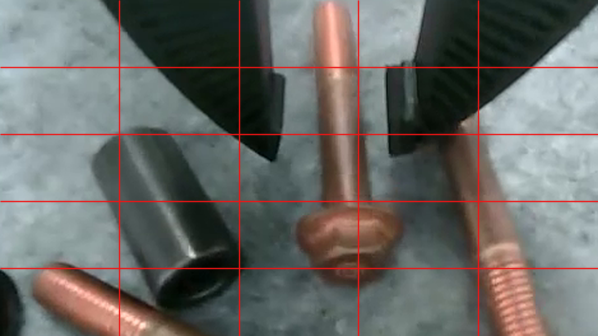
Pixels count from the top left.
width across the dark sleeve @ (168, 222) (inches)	0.6
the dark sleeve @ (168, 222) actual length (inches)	1.4
